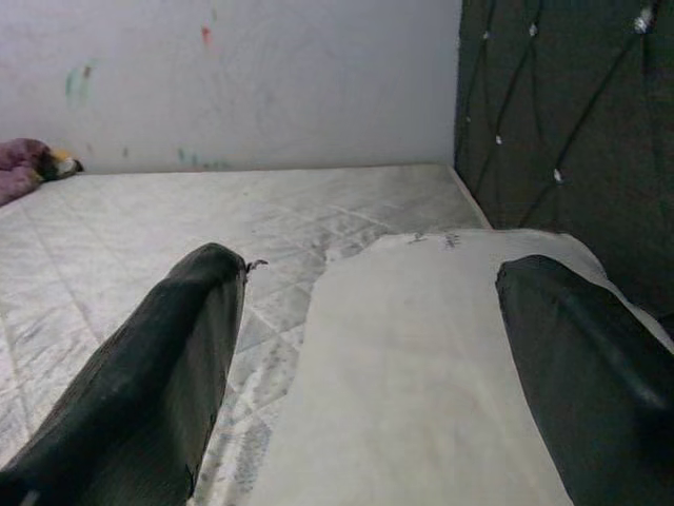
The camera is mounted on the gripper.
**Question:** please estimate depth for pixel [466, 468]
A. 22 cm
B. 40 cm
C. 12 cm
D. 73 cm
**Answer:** A. 22 cm

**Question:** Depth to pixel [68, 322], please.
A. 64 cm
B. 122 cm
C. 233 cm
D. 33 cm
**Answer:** A. 64 cm

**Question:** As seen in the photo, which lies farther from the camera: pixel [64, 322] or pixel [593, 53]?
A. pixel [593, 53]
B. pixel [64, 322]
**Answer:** B. pixel [64, 322]

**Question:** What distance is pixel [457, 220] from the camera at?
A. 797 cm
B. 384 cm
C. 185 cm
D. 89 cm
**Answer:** D. 89 cm

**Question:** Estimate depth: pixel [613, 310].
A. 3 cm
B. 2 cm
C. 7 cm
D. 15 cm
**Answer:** C. 7 cm

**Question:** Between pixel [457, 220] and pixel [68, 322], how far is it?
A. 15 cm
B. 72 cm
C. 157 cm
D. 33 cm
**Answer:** B. 72 cm

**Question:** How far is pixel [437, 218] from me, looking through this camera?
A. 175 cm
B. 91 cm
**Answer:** B. 91 cm

